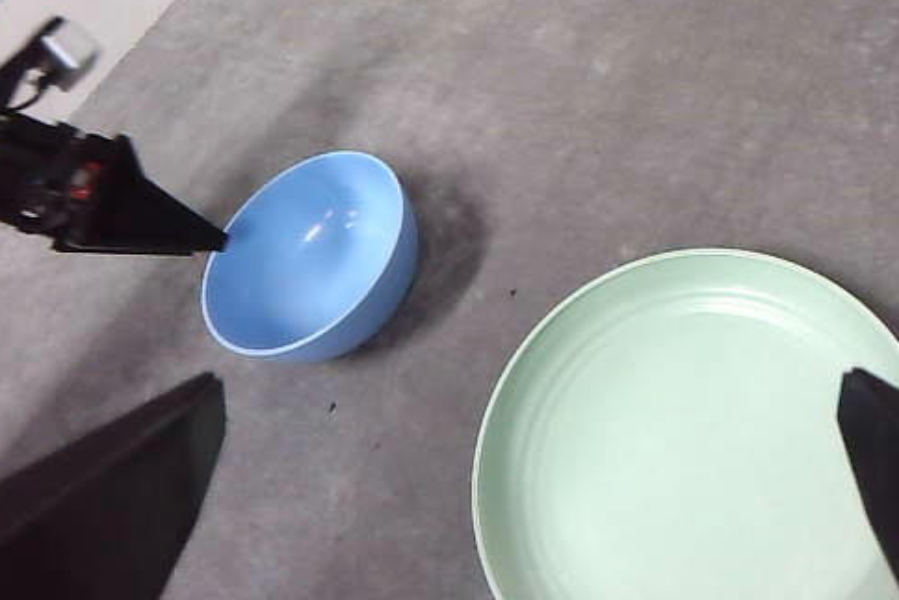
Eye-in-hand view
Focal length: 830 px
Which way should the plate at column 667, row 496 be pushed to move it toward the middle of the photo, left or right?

left

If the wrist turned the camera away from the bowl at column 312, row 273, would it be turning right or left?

right

